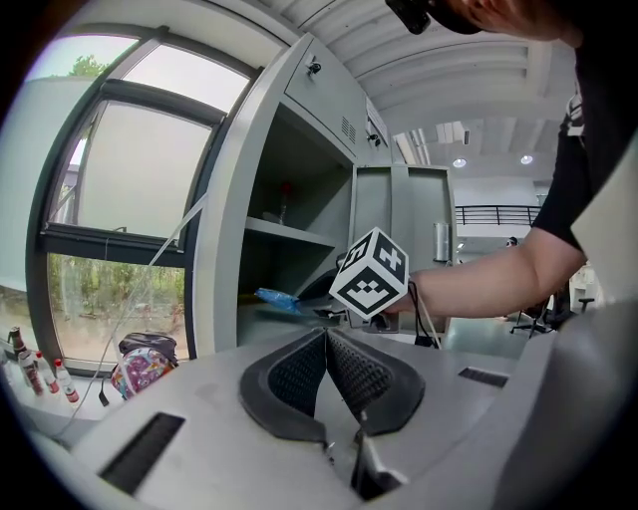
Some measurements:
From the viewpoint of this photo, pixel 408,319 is 30.2cm away.
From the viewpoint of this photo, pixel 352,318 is 20.1cm away.
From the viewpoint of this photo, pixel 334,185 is 43.5cm away.
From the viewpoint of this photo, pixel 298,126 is 24.6cm away.
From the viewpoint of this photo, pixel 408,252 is 30.9cm away.
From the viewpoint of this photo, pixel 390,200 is 33.6cm away.
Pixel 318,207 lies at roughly 47.1cm from the camera.
